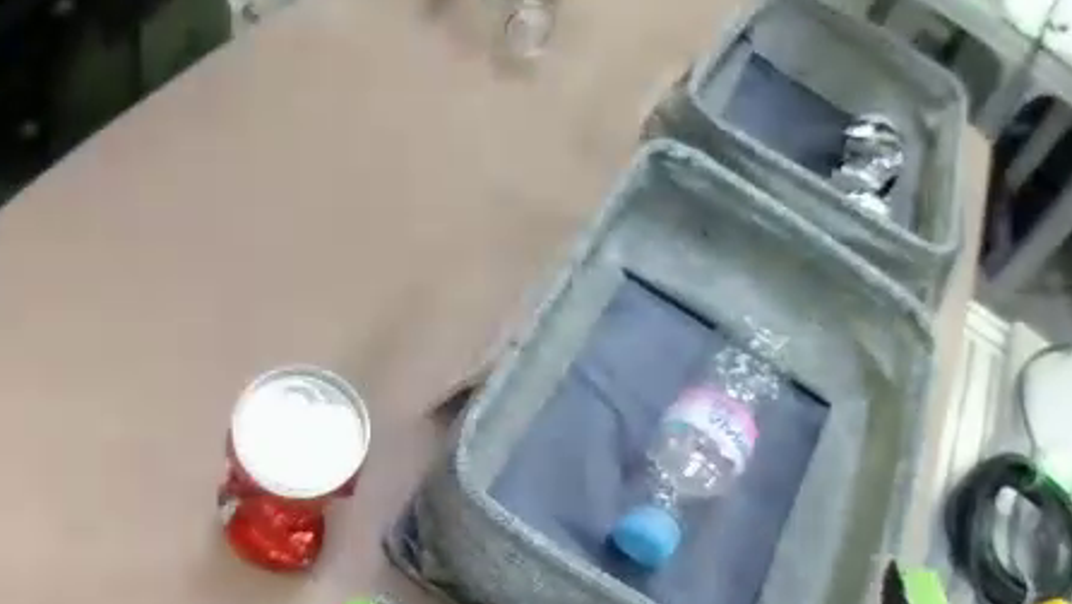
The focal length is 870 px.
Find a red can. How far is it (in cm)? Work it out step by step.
Position in the image: (296, 446)
Edge pixels: (227, 452), (353, 483)
Size in pixels = sqrt((353 - 227)^2 + (483 - 452)^2) = 130 px
Physical size: about 4.9 cm
Distance from the camera = focal length * physical size / size in pixels = 870 * 4.9 / 130 = 32.8 cm
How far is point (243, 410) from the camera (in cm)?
32.2
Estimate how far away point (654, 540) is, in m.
0.421
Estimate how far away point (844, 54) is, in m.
0.734
